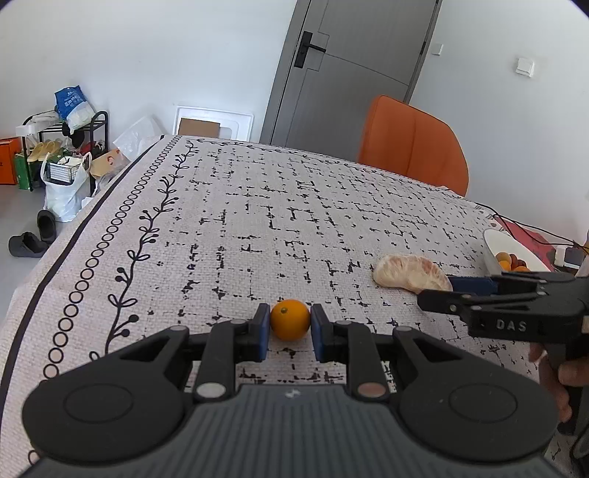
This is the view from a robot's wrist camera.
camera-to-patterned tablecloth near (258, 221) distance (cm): 25.2
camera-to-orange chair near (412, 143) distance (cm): 78.6
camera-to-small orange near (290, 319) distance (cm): 14.3
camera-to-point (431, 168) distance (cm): 81.8
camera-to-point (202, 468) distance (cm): 3.5
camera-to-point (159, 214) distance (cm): 22.6
